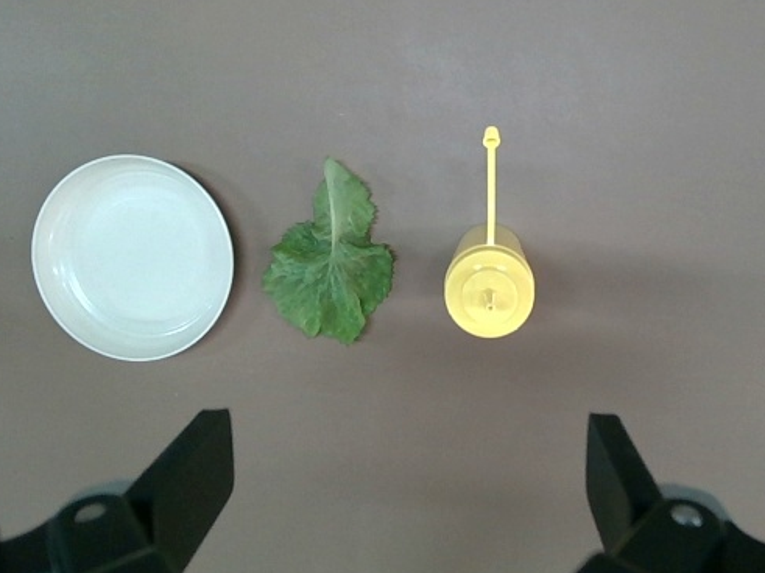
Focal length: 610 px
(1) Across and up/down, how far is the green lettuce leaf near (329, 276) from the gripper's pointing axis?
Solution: 104 mm left, 49 mm down
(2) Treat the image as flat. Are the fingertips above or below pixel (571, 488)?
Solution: above
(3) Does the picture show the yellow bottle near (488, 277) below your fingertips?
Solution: no
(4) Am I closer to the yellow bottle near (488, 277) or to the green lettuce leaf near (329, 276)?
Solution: the yellow bottle
